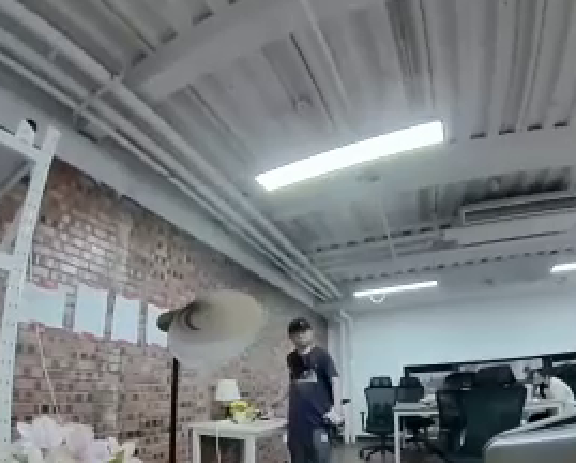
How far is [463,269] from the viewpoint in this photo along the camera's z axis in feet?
15.145

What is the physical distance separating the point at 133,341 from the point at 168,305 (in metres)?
0.438

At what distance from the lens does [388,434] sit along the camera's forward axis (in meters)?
3.640

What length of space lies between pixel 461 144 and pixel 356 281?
112.86 inches

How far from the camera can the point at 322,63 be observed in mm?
2065

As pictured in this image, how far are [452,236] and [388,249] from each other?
0.791 m

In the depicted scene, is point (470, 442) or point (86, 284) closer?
point (86, 284)

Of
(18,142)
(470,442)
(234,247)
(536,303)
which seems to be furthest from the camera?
(536,303)

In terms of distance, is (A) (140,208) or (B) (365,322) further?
(B) (365,322)

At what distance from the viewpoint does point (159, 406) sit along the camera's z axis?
6.065 feet

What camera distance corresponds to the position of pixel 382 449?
3689 mm

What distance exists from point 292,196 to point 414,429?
3.629m

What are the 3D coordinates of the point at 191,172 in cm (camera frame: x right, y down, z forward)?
(-70.4, -45.5, 238.9)

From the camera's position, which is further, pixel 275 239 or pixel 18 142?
pixel 275 239

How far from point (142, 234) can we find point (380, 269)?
3.417 metres

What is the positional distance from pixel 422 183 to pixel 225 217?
1713mm

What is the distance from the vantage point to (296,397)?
2091 mm

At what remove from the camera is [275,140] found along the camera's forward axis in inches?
105.11

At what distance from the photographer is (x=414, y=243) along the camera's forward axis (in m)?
3.808

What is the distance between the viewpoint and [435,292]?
463.3cm

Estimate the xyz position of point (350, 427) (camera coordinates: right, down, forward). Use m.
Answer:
(1.060, 3.042, 4.445)

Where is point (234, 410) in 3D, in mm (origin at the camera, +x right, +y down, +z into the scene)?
(-430, 1455, 2333)

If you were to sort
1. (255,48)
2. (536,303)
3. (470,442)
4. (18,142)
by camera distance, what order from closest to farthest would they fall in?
(18,142) < (255,48) < (470,442) < (536,303)
